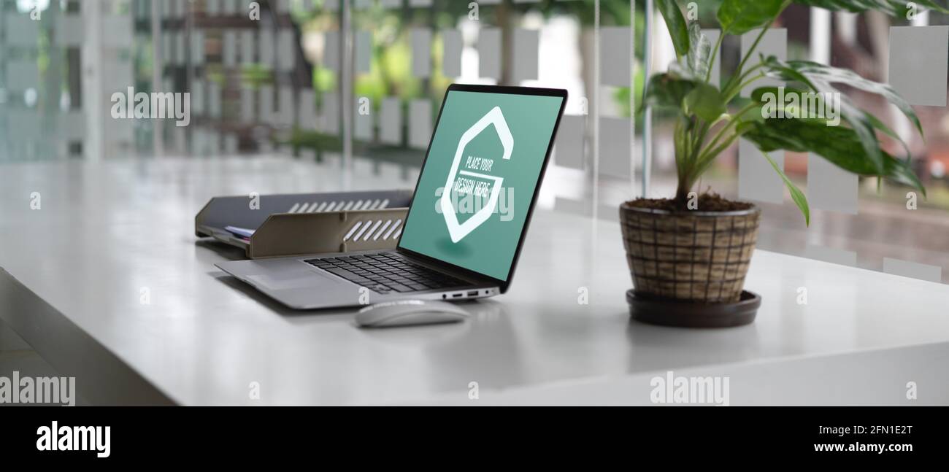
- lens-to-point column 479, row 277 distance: 1.7 m
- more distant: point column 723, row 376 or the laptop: The laptop
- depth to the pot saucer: 1.6 m
